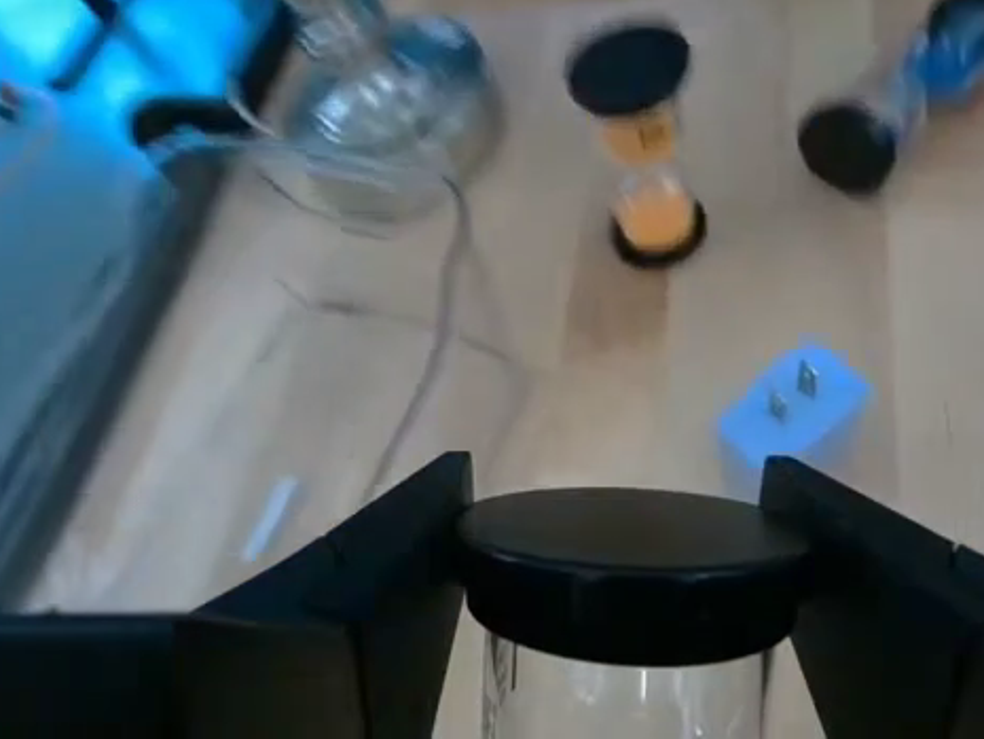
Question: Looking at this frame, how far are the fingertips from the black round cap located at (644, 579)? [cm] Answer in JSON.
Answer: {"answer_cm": 3.9}

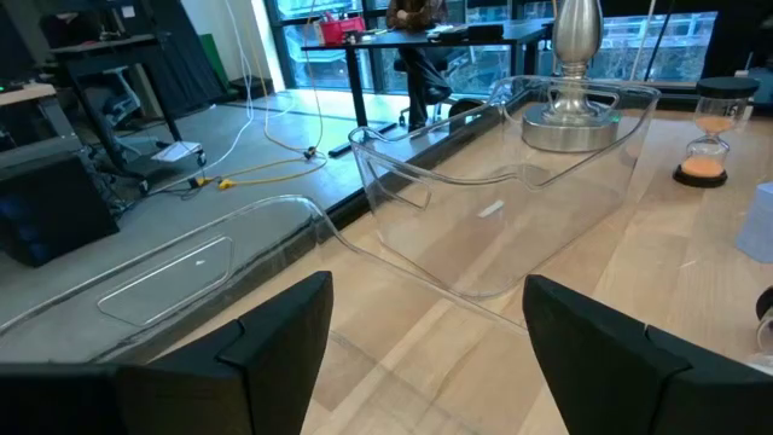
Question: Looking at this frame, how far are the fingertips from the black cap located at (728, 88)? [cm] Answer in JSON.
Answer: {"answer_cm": 41.3}

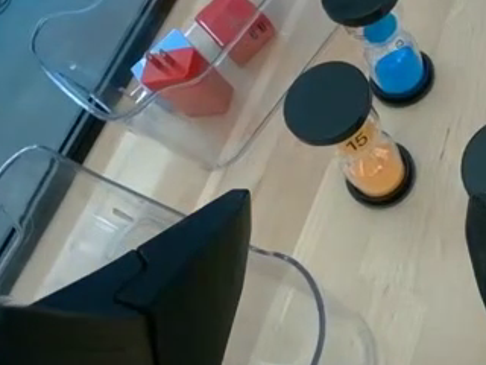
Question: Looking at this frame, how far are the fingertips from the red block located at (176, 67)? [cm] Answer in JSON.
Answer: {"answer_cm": 29.4}

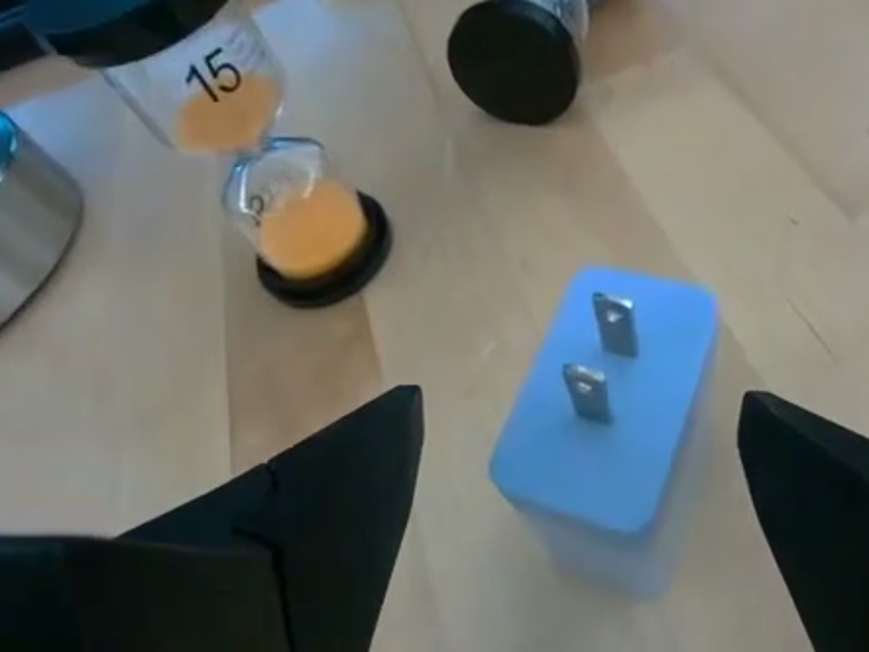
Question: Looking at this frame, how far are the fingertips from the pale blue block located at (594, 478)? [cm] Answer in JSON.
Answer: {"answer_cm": 1.5}

